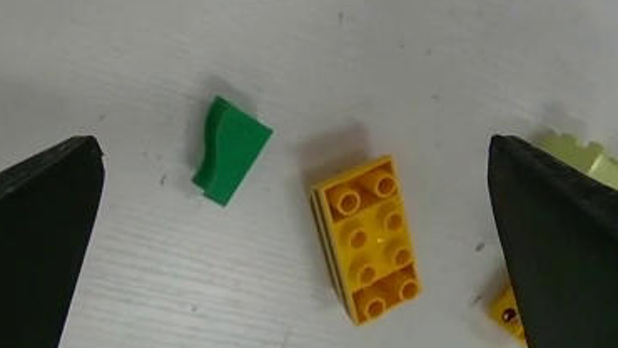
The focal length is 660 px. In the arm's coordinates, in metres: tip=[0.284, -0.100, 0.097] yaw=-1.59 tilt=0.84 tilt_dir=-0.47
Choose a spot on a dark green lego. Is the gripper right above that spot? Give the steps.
Dark green lego: at (234, 138)
Where the gripper would land: (189, 92)
Offset right in the image ~ 0.011 m
Offset up in the image ~ -0.015 m
Image right, in the arm's axes = (cos(yaw), sin(yaw)) = (cos(-1.59), sin(-1.59)) = (-0.019, -1.000)
Image up, in the arm's axes = (-sin(yaw), cos(yaw)) = (1.000, -0.019)
Move = offset right * image right + offset up * image up = 0.011 * (-0.019, -1.000) + (-0.015) * (1.000, -0.019) = (-0.015, -0.011) m
Goal = tip + move = (0.284, -0.100) + (-0.015, -0.011) = (0.269, -0.111) m
Length of the move = sqrt((-0.015)**2 + (-0.011)**2) = 0.019 m
Lined up (within 0.02 m)? 0.019 < 0.02, so yes
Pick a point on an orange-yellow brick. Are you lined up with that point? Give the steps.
Orange-yellow brick: at (361, 218)
Where the gripper would land: (189, 92)
Offset right in the image ~ 0.059 m
Offset up in the image ~ -0.051 m
Image right, in the arm's axes = (cos(yaw), sin(yaw)) = (cos(-1.59), sin(-1.59)) = (-0.019, -1.000)
Image up, in the arm's axes = (-sin(yaw), cos(yaw)) = (1.000, -0.019)
Move = offset right * image right + offset up * image up = 0.059 * (-0.019, -1.000) + (-0.051) * (1.000, -0.019) = (-0.052, -0.058) m
Goal = tip + move = (0.284, -0.100) + (-0.052, -0.058) = (0.232, -0.158) m
Length of the move = sqrt((-0.052)**2 + (-0.058)**2) = 0.078 m
Lined up (within 0.02 m)? 0.078 >= 0.02, so no
